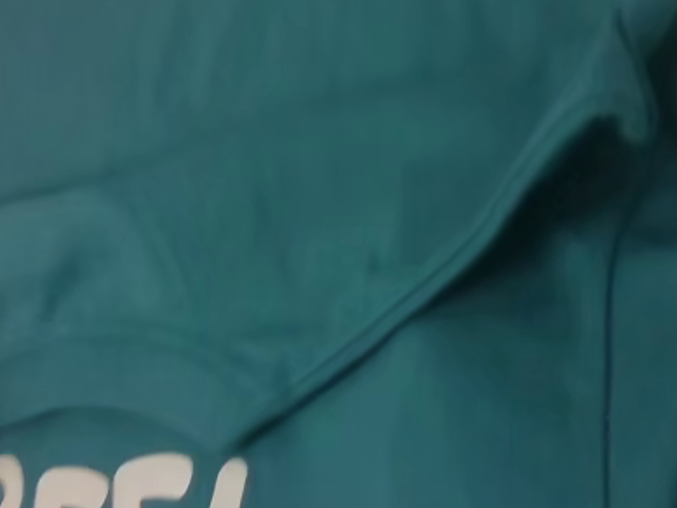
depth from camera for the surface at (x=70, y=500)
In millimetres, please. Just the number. 363
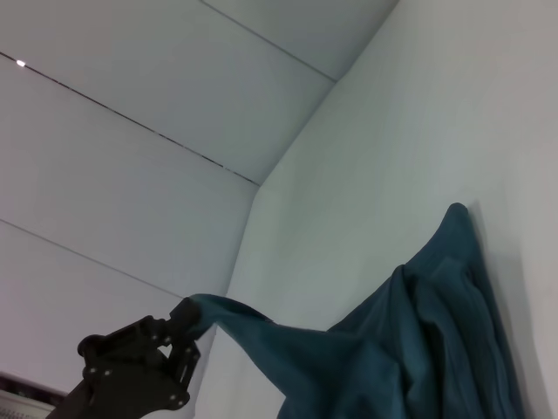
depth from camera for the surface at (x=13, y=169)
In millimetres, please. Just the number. 1066
